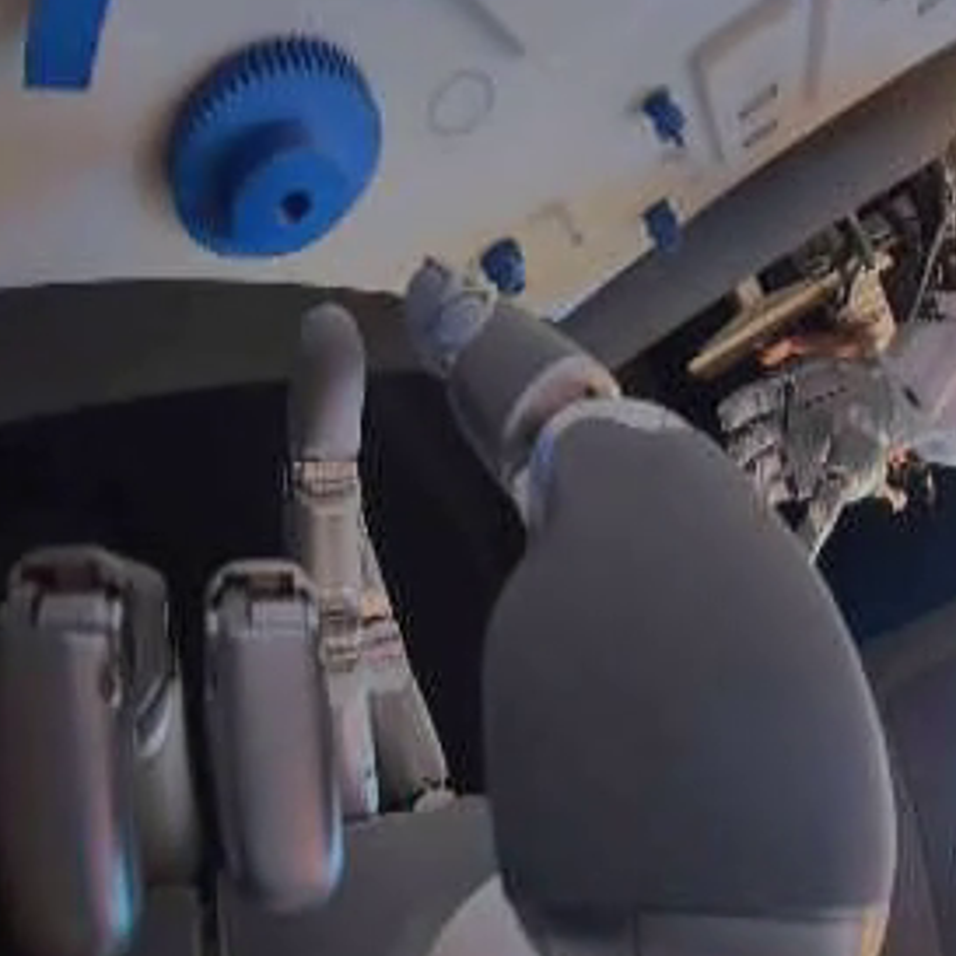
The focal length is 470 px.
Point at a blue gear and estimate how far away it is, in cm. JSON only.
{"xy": [278, 138], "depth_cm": 9.3}
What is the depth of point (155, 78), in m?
0.07
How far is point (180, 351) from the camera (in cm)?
17.9
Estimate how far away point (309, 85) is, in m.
0.09
